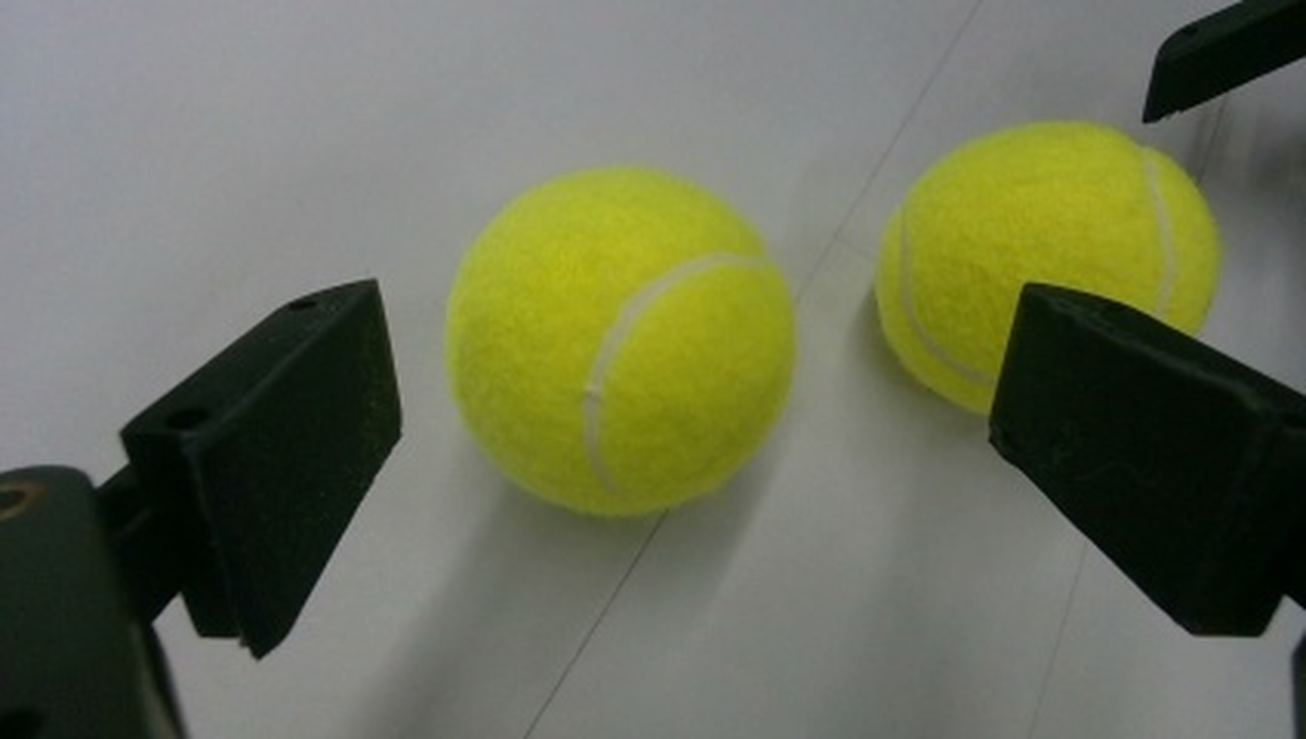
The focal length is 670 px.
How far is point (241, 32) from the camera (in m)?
0.20
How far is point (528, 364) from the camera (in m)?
0.10
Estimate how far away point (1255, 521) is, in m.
0.06
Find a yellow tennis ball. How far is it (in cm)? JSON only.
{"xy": [617, 340], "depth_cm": 10.1}
